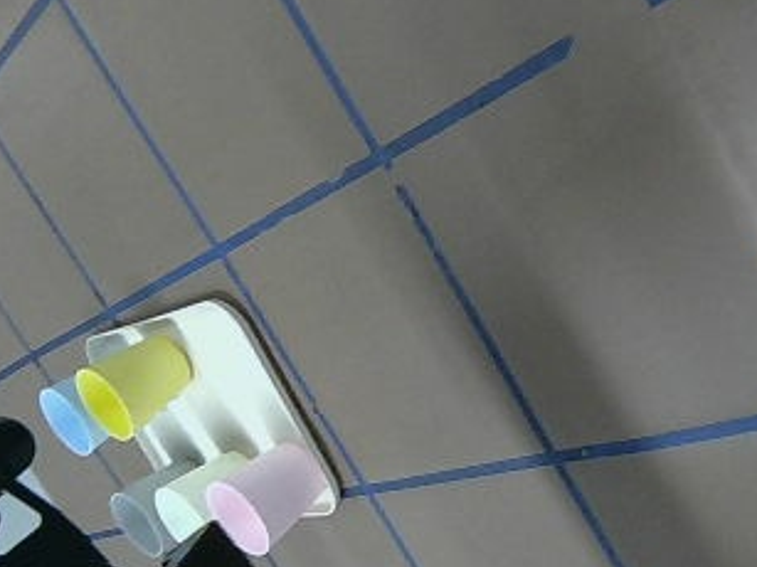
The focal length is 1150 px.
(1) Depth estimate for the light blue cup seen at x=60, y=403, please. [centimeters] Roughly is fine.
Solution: 113 cm
